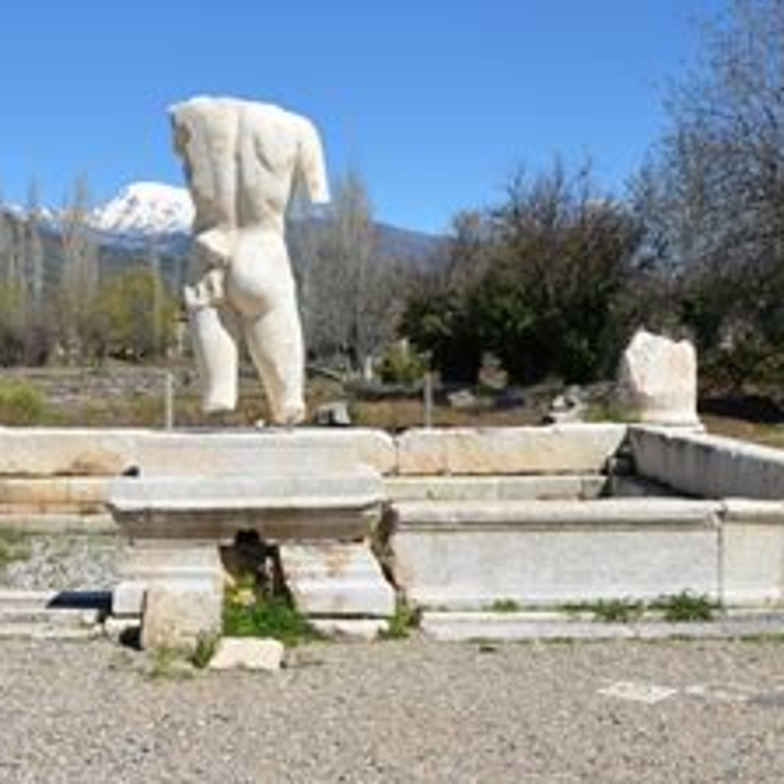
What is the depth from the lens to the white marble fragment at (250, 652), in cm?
519.5
